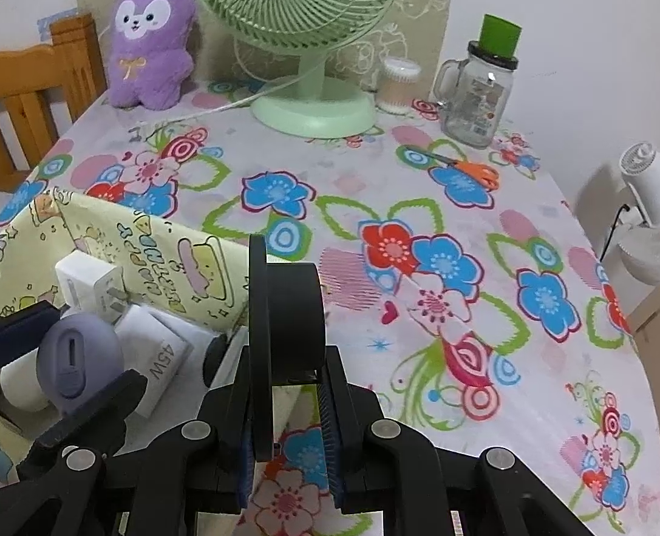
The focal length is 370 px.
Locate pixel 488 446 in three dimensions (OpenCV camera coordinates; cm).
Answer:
(11.4, 12.3, 22.4)

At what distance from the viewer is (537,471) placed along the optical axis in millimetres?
212

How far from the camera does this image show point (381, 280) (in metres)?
0.304

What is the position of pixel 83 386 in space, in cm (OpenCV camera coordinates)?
(-8.7, 4.4, 10.8)

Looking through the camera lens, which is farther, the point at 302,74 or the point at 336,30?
the point at 302,74

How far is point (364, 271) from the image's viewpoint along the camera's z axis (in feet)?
1.007

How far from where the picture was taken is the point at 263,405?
84 mm

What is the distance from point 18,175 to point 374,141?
75.3 centimetres

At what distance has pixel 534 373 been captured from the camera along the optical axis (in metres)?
0.265

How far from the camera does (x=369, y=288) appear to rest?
296 millimetres

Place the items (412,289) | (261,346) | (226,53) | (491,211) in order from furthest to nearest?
1. (226,53)
2. (491,211)
3. (412,289)
4. (261,346)

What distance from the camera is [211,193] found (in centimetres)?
34.7

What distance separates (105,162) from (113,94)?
0.516 feet

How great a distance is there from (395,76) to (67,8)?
54.6 cm

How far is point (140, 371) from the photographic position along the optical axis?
19.1 centimetres

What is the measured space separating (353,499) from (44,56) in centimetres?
70.1

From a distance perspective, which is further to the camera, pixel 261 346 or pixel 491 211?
pixel 491 211

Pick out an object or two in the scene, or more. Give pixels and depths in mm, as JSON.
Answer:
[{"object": "floral counter", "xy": [413, 225], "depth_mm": 356}, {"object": "flat round black disc", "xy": [285, 327], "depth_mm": 108}]
